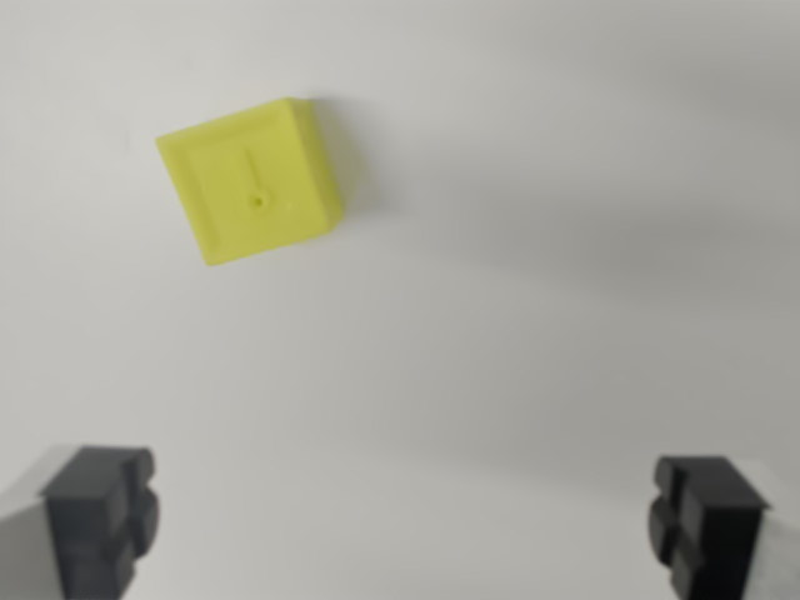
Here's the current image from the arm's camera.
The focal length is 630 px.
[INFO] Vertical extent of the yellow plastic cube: 0.05 m
